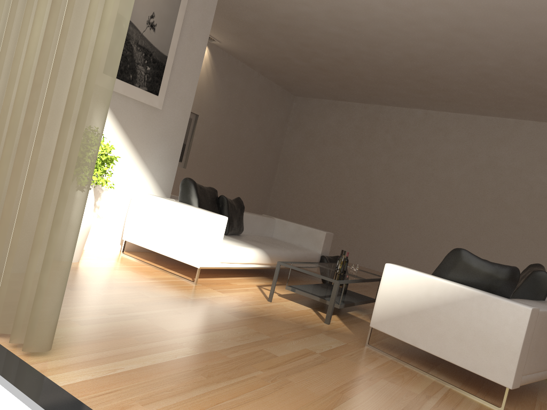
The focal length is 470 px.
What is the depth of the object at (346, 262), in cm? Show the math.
Opposite edges: (348, 252), (344, 273)
Real span ~ 24.1 cm
Span in the image = sqrt((348 - 344)**2 + (273 - 252)**2) = 21 px
Depth = focal length * real span / span in the image = 470 * 24.1 / 21 = 539.4 cm
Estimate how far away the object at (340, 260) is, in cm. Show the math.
Opposite edges: (341, 250), (338, 271)
Real span ~ 23.1 cm
Span in the image = sqrt((341 - 338)**2 + (271 - 250)**2) = 21 px
Depth = focal length * real span / span in the image = 470 * 23.1 / 21 = 517.0 cm
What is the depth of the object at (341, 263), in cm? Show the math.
Opposite edges: (344, 250), (338, 273)
Real span ~ 25.7 cm
Span in the image = sqrt((344 - 338)**2 + (273 - 250)**2) = 24 px
Depth = focal length * real span / span in the image = 470 * 25.7 / 24 = 503.3 cm
